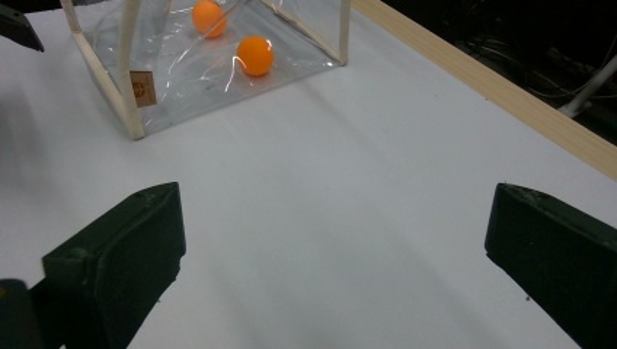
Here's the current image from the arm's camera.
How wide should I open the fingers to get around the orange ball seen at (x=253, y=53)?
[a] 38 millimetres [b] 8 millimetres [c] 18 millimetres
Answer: [a] 38 millimetres
